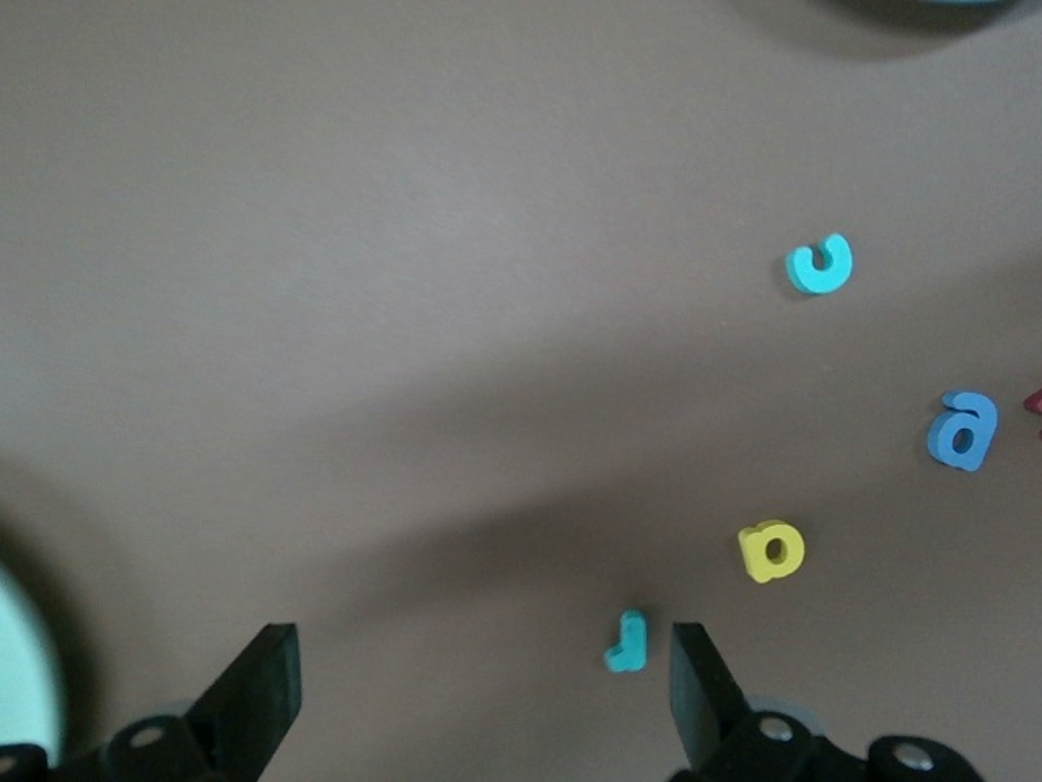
Question: What's the yellow letter @ (754, 538)'s width?
Answer: 28 millimetres wide.

